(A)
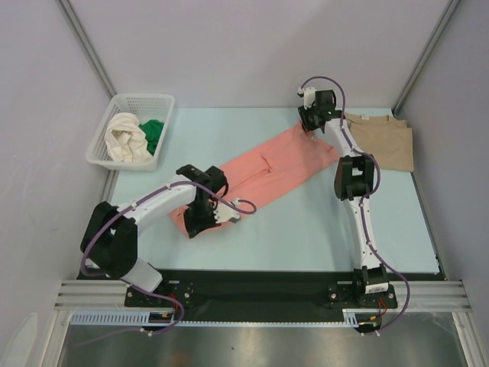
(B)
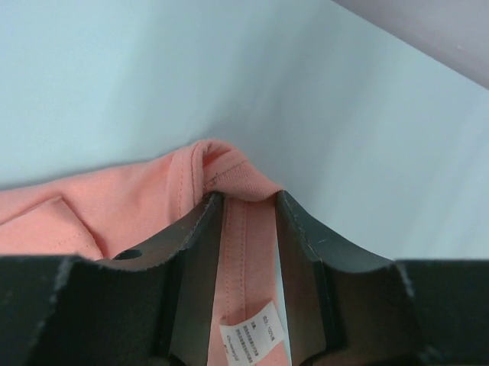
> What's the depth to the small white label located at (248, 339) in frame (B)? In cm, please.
15.6cm.
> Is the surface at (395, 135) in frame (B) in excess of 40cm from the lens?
No.
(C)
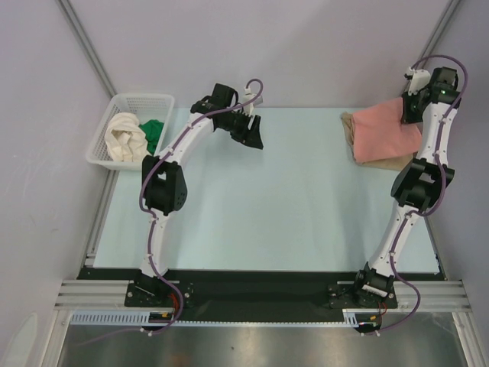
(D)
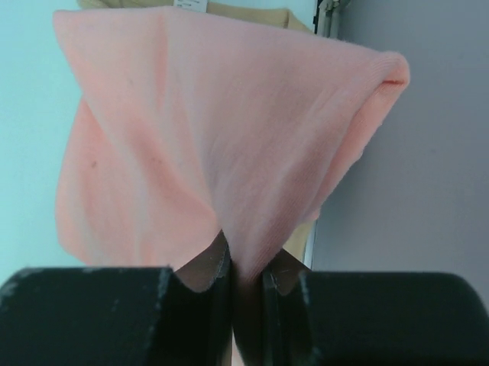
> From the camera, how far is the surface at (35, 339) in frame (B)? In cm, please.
3.2cm.
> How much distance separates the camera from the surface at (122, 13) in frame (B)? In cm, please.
14.2cm.
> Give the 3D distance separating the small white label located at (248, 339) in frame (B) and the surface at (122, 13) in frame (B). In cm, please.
17.5cm.
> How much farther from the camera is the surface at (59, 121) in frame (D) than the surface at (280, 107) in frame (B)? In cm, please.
13.3cm.
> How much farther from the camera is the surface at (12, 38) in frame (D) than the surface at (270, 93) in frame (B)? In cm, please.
11.4cm.
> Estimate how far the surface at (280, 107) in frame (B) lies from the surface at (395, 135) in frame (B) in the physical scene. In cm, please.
6.5cm.
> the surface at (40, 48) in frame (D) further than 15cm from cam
Yes.
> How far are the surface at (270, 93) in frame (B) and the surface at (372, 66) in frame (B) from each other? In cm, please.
5.6cm.
